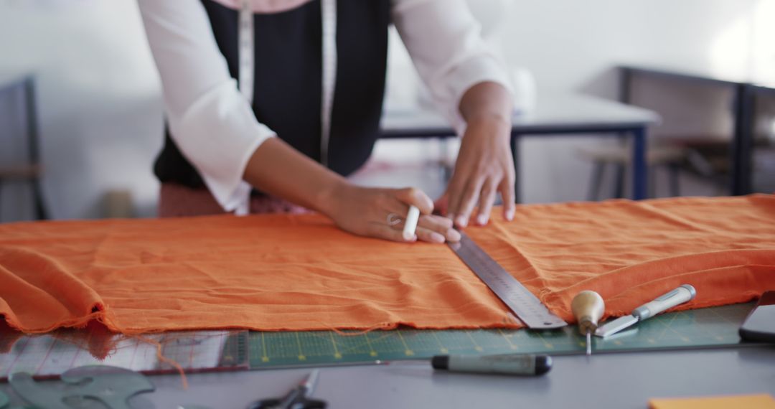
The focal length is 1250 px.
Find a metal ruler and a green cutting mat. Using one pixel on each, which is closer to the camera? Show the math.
Metal ruler: pixel (506, 285), depth: about 147.7 cm
Green cutting mat: pixel (493, 342), depth: about 133.2 cm
Depths: 133.2 < 147.7
Answer: green cutting mat
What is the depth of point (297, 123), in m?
2.056
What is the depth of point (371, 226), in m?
1.697
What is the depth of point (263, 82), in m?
2.001
